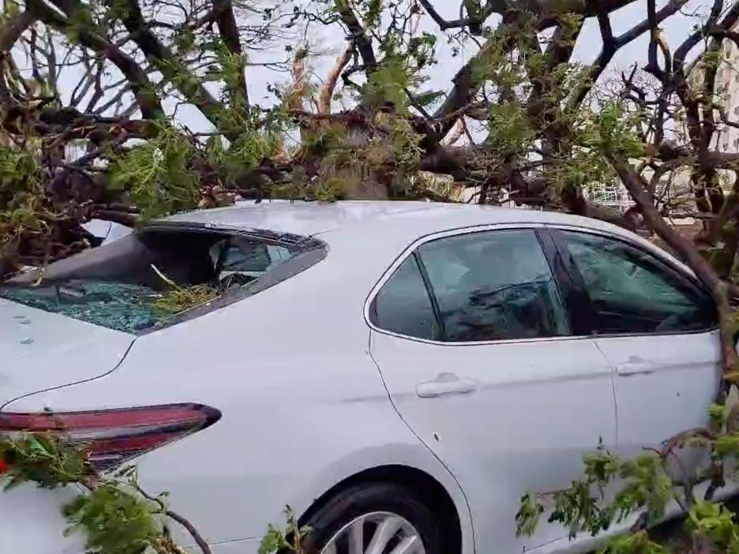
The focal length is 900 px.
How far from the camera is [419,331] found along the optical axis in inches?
117

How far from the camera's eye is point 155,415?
2.38 m

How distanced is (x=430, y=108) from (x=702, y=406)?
6.89 ft

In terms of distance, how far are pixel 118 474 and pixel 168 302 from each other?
0.74m

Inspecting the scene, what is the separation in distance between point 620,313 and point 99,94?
156 inches

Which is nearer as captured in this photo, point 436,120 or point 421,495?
point 421,495

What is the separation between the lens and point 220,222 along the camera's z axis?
10.8 ft

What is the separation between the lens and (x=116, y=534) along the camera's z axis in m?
2.15

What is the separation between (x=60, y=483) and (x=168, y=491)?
27cm

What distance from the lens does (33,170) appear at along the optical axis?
394 centimetres

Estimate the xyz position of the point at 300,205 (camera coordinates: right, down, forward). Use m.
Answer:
(-0.28, -0.29, 3.63)

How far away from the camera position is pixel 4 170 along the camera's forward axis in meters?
3.86

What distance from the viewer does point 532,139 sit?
4.55m

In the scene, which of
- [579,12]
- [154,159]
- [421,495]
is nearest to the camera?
[421,495]

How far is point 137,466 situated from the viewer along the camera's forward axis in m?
2.33

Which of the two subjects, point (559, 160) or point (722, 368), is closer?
point (722, 368)

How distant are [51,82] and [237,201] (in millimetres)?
1600

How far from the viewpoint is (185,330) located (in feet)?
8.42

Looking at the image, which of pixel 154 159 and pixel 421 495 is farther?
pixel 154 159

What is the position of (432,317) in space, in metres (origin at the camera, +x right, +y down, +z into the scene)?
(0.21, 0.14, 3.03)

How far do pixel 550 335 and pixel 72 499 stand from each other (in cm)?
177

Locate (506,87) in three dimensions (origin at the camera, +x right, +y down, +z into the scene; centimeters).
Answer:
(70, -97, 458)

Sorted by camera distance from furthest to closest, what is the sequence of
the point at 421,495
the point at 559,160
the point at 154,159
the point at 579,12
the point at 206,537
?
the point at 579,12 > the point at 559,160 > the point at 154,159 > the point at 421,495 > the point at 206,537
